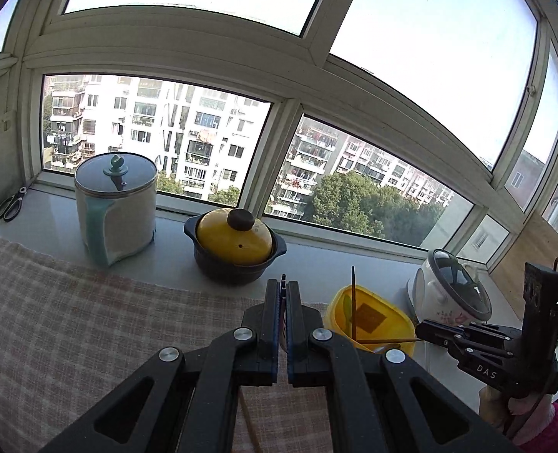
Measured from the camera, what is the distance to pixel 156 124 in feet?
1.466

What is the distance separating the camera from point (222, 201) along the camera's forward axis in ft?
1.958

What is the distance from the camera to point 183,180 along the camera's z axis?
54.4 cm

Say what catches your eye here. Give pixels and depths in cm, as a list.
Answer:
- bin [368,319]: 35.3 cm
- yellow-lidded black casserole [236,246]: 39.6 cm

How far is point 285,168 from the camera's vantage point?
0.565 m

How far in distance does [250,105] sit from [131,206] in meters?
0.315

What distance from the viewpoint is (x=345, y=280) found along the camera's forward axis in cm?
57.3

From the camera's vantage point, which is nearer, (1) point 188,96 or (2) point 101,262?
(2) point 101,262

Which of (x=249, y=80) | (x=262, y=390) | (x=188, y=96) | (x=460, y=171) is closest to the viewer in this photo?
(x=262, y=390)

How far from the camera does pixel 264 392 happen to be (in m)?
0.288

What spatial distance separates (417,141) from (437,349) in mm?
537

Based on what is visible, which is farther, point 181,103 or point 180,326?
point 181,103

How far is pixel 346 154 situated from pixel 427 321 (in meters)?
0.462

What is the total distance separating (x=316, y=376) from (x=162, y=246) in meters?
0.462

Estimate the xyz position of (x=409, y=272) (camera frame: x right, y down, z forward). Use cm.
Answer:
(45.0, 16.0, 72.2)

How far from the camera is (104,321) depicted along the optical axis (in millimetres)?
272

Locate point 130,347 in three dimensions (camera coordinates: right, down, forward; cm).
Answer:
(-21.7, 17.7, 26.3)

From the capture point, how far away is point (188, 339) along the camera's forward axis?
317 mm
